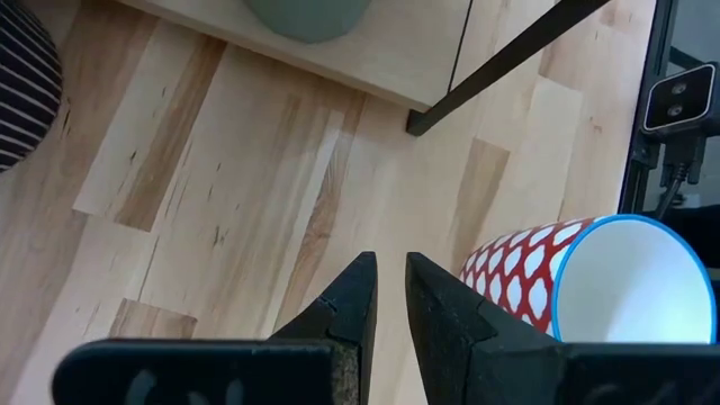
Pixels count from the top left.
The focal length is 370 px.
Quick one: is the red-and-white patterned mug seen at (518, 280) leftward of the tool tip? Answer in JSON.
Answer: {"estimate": false}
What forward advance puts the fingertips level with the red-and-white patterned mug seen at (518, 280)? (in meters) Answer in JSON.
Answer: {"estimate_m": 0.055}
